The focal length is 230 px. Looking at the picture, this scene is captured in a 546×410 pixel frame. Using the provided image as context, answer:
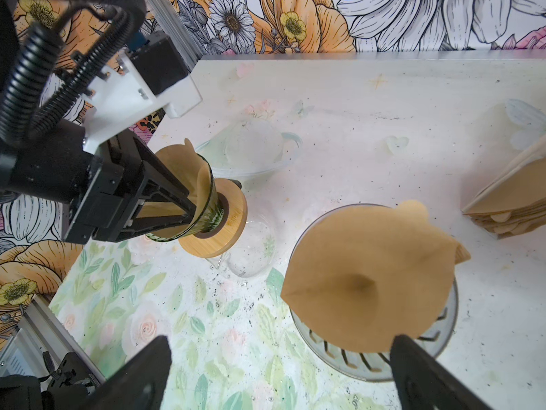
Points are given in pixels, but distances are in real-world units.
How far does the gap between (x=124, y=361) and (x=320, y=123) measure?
53.7cm

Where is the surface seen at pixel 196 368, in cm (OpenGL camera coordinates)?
(-11.8, -23.7, -34.9)

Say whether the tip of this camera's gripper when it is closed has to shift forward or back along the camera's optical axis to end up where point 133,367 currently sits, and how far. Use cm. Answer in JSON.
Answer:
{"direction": "back", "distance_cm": 2.0}

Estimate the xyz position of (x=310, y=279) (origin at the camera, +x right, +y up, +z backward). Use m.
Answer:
(0.030, -0.056, -0.177)

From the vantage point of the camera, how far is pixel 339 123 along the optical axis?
429mm

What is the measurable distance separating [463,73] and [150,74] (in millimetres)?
465

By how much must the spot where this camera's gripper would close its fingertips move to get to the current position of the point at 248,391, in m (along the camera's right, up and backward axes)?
(-0.036, -0.188, -0.217)

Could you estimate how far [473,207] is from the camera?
28.0 cm

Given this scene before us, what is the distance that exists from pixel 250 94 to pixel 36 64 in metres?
0.474

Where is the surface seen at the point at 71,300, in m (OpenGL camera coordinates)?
(-0.440, -0.195, -0.509)

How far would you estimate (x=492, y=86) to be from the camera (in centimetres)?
35.0

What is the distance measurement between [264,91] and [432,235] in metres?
0.496

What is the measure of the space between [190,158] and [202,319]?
25.9 cm

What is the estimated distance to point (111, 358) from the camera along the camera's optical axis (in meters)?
0.412

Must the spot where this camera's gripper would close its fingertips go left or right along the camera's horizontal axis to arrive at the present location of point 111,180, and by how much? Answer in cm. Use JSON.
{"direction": "left", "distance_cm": 11.2}

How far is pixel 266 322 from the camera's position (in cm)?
33.6

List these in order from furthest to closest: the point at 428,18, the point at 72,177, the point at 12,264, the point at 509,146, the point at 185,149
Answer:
the point at 12,264 > the point at 428,18 > the point at 509,146 > the point at 185,149 > the point at 72,177

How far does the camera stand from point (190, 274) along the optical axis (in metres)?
0.419

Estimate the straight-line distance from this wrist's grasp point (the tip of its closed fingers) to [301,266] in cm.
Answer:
8.2

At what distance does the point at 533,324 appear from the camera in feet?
0.760

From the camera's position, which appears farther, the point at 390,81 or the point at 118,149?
the point at 390,81

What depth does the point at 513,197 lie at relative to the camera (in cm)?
24.3

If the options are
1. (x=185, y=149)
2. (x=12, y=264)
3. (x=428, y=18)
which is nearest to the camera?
(x=185, y=149)

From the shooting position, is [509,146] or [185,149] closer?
[185,149]

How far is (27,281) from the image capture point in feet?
1.774

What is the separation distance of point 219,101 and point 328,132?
0.308 metres
